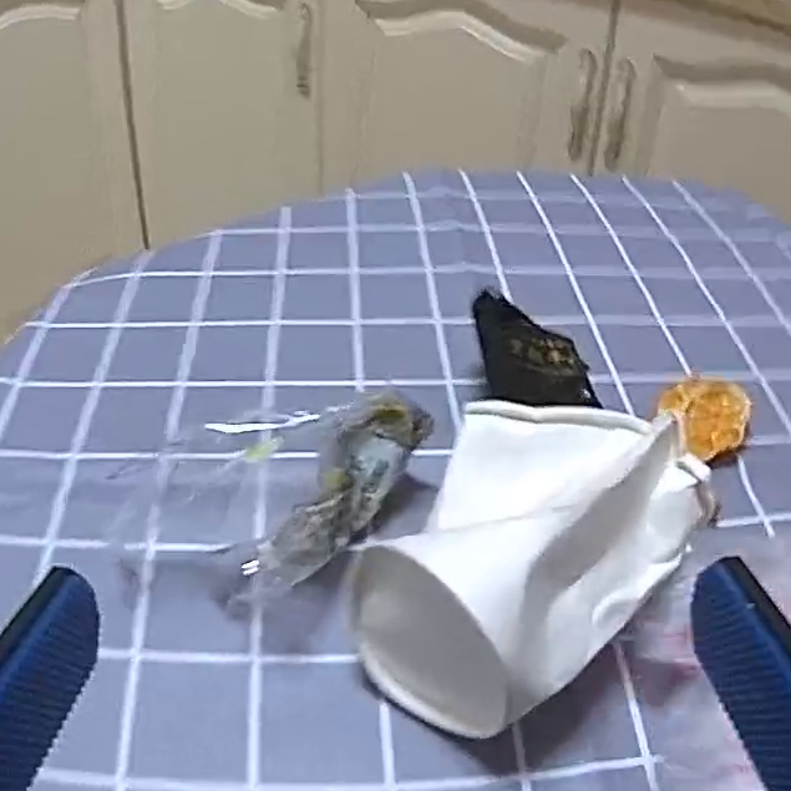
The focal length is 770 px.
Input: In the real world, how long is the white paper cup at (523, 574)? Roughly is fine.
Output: 10 centimeters.
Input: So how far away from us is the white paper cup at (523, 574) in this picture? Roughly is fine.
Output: 16 centimeters.
